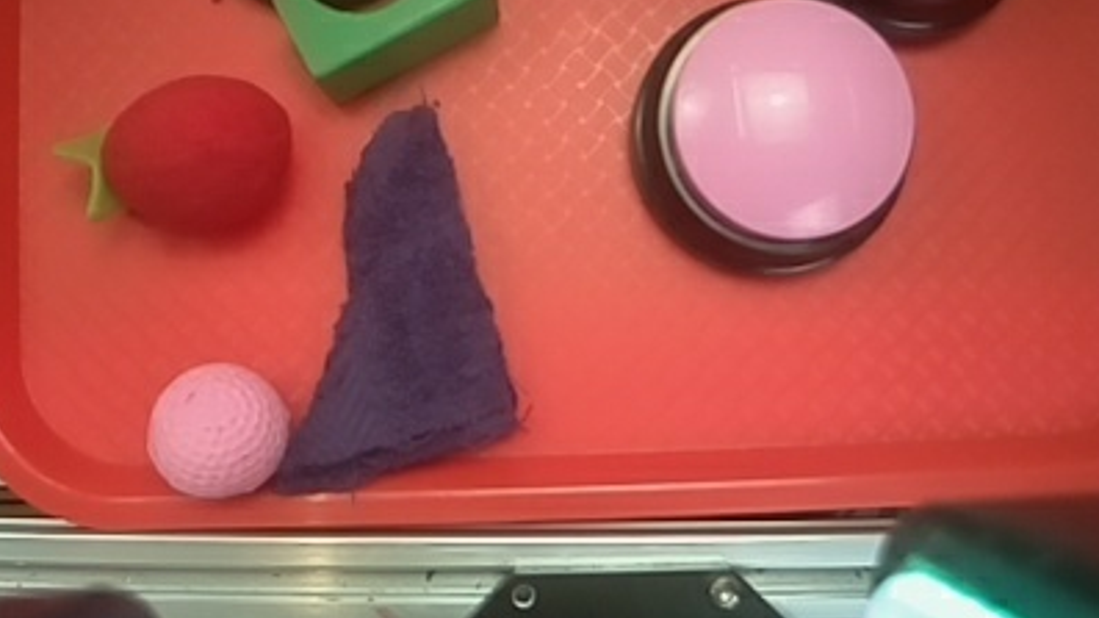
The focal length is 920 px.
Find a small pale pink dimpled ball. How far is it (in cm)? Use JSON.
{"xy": [220, 430], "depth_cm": 25.7}
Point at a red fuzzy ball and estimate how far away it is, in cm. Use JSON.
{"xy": [206, 153], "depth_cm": 25.8}
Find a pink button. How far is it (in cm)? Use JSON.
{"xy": [787, 123], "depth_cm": 25.7}
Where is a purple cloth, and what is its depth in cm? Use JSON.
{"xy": [416, 311], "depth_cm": 27.9}
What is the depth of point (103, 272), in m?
0.289
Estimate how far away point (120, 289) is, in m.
0.289
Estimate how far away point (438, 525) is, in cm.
27.8
